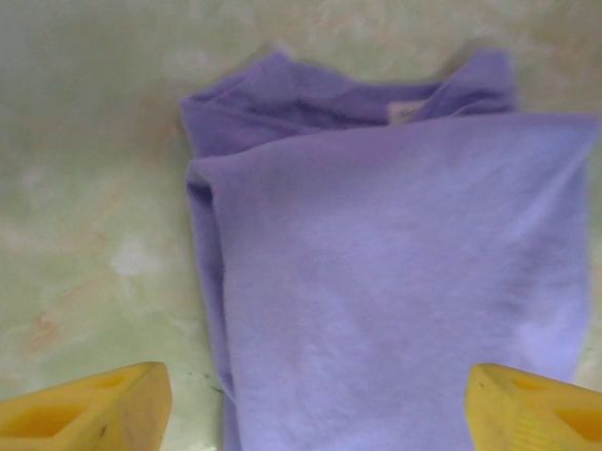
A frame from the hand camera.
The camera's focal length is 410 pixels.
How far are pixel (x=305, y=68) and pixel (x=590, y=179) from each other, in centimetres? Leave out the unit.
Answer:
23.3
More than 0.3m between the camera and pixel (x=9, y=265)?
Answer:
no
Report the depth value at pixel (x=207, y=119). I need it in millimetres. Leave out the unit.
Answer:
170
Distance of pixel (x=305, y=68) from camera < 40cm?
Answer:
yes
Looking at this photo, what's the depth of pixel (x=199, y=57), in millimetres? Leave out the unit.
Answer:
180
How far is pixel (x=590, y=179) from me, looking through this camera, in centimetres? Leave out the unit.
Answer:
29.0
